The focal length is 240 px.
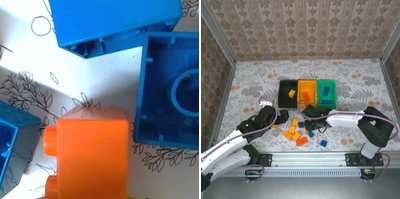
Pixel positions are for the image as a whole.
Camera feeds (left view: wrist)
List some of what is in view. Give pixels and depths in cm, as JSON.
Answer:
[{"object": "small red-orange studded plastic brick", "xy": [90, 172], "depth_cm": 6.5}]

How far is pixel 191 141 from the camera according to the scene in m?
0.070

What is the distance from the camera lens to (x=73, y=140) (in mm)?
64

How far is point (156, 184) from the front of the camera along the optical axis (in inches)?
3.65

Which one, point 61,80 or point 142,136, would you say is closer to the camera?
point 142,136

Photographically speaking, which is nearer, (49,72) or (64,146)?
(64,146)

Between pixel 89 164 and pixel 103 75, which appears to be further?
pixel 103 75

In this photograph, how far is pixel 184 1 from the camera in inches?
3.45

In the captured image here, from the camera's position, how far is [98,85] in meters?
0.094

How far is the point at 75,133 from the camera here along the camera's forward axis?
0.064 m

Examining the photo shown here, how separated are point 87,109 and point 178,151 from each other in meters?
0.038

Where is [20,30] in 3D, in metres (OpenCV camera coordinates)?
(-0.032, -0.029, 0.098)

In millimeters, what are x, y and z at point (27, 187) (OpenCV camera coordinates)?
(-32, 40, 102)

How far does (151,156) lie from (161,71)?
0.033 meters

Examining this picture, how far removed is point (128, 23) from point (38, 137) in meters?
0.062

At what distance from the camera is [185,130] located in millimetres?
77

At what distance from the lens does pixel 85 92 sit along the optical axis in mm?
95
